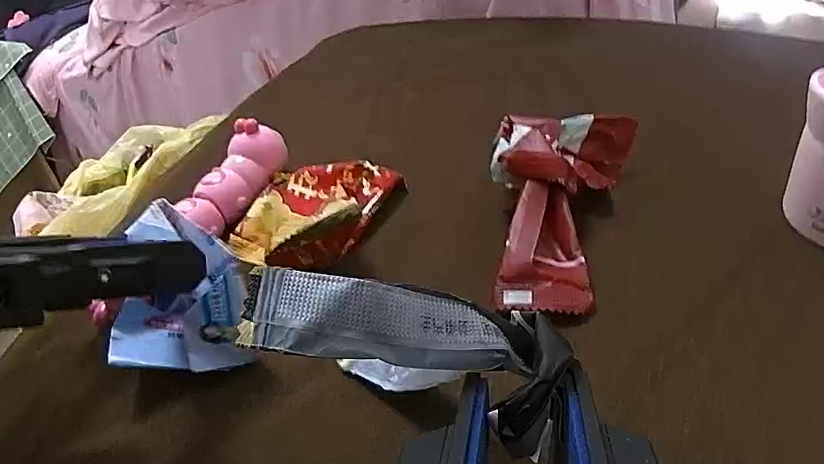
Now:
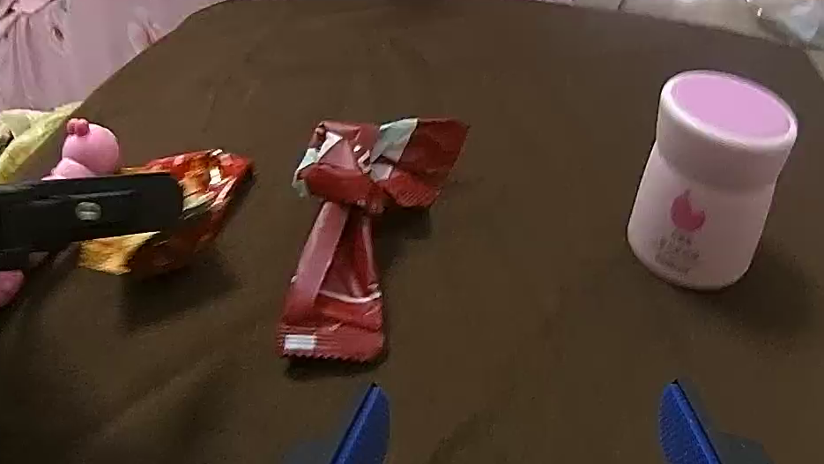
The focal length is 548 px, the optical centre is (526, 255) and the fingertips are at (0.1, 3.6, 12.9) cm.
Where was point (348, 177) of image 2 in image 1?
[547, 158]
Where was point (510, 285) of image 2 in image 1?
[693, 251]
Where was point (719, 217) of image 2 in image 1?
out of view
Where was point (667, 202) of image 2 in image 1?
[820, 175]
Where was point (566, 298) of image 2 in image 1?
[743, 258]
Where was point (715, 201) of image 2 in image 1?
out of view
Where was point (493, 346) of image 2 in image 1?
[688, 298]
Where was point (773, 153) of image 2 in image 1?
out of view
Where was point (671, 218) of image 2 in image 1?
out of view
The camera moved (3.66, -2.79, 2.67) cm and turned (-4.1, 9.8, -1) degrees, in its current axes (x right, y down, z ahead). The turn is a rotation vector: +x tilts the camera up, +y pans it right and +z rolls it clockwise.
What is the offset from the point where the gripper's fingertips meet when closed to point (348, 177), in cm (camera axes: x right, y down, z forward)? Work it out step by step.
Same point in image 1: (547, 158)
Lens distortion: too large to triangulate
Depth ~ 19.2 cm
Right of the camera ~ -6.5 cm
Down from the camera ~ -2.9 cm
From the fingertips = (right, down, depth) - fingertips = (-6.5, -2.9, 19.2) - (0.1, 3.6, 12.9) = (-6.6, -6.5, 6.3) cm
Between the fingers? no
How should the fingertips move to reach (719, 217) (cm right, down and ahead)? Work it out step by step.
Same point in image 1: out of view, so can't triangulate
Depth ~ 18.1 cm
Right of the camera ~ 6.7 cm
Down from the camera ~ -1.3 cm
From the fingertips = (right, down, depth) - fingertips = (6.7, -1.3, 18.1) - (0.1, 3.6, 12.9) = (6.6, -4.9, 5.2) cm
Between the fingers? no
